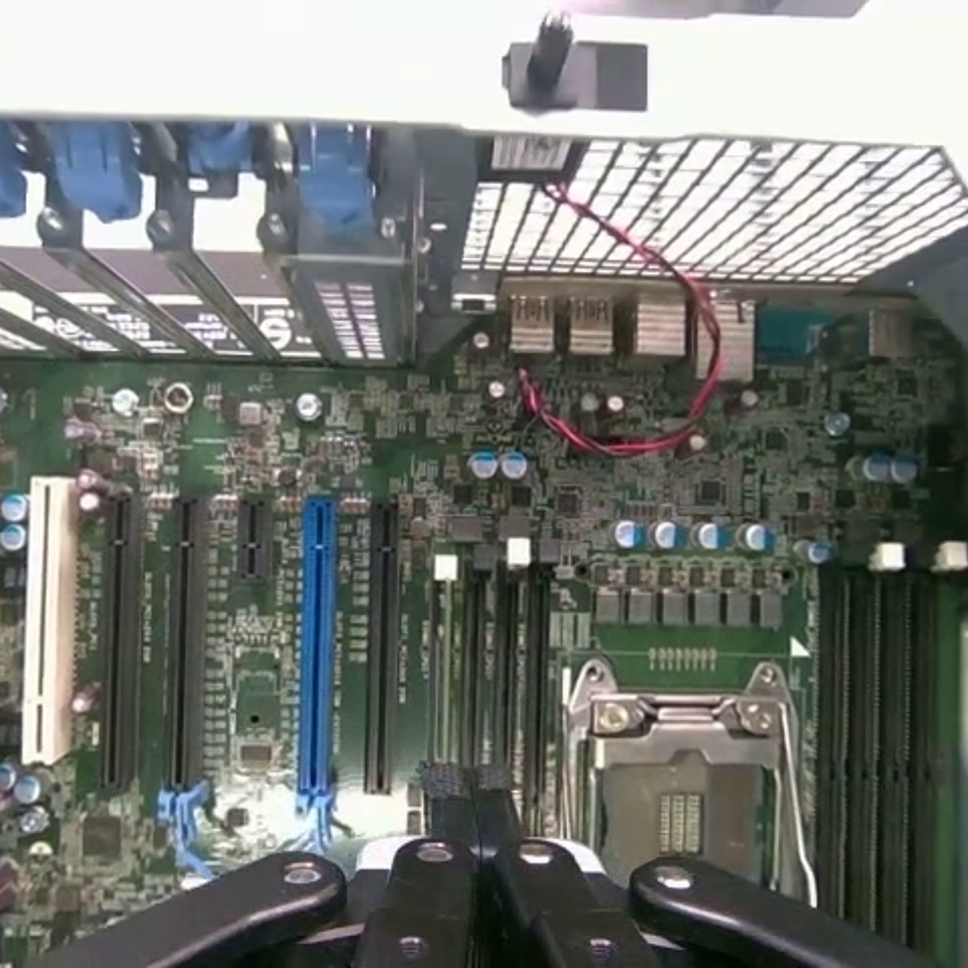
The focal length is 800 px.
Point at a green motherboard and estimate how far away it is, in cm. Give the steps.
Location: (388, 603)
Endpoints: (77, 639), (948, 626)
Span in the image = √((948 − 77)² + (639 − 626)²) = 871 px
Physical span ≈ 27.8 cm
Depth = focal length × physical span / span in the image = 800 × 27.8 / 871 = 25.5 cm
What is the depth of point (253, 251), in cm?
14.9
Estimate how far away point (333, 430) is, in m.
0.25
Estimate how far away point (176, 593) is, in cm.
24.5
